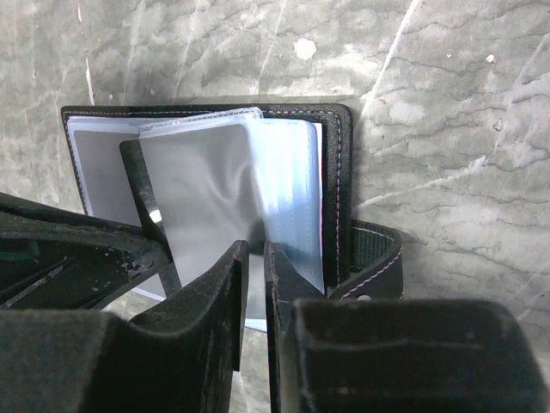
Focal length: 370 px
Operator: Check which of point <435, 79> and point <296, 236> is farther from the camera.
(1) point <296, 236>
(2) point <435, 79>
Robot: 1
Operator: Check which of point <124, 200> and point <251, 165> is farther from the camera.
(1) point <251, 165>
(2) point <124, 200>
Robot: 2
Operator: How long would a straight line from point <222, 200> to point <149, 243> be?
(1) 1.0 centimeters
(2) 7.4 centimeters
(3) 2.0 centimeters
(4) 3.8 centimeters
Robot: 4
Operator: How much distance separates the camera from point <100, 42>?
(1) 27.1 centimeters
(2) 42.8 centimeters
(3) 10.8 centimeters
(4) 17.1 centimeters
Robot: 4
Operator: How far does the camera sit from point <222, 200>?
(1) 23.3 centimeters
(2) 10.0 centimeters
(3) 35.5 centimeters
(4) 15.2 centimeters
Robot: 4
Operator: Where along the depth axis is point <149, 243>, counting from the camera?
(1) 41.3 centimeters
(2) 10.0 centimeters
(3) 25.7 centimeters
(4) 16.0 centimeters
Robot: 4
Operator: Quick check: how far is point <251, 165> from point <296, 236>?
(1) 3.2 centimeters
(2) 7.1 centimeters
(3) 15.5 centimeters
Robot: 1
